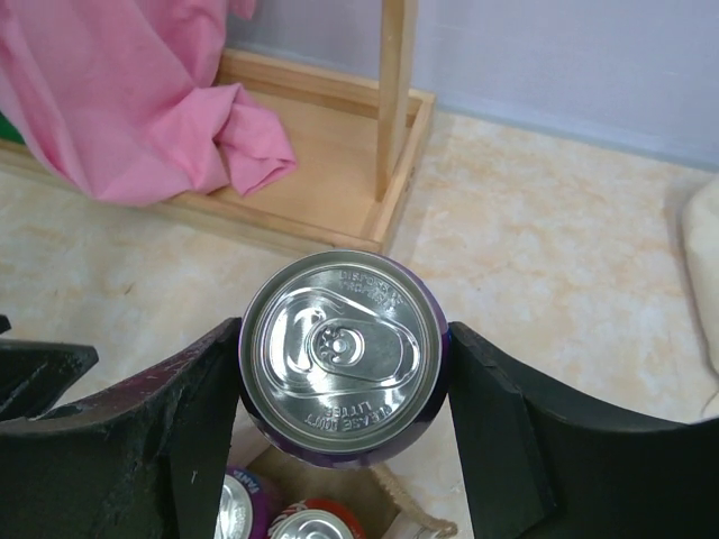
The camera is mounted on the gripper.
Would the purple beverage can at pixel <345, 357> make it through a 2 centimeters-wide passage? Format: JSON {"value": false}
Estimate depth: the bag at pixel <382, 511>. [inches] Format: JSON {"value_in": 14.2}
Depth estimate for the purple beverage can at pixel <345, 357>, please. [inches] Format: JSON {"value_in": 4.6}
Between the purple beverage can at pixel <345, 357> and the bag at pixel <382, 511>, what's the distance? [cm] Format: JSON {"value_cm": 30.1}
